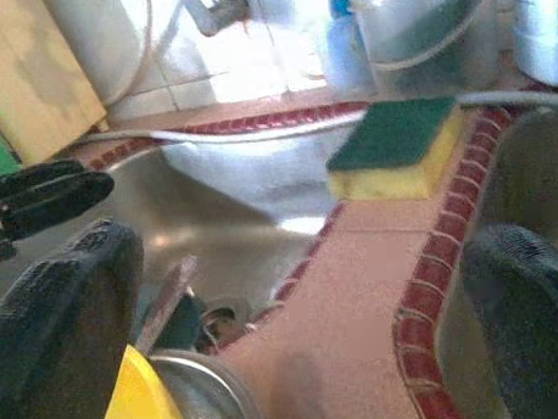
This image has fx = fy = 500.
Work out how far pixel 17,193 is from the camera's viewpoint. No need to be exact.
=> 31 centimetres
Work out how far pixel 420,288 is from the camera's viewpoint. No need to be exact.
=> 24 centimetres
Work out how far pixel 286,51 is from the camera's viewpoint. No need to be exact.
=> 57 centimetres
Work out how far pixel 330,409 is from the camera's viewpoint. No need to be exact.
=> 20 centimetres
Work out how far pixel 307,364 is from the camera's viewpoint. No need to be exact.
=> 22 centimetres
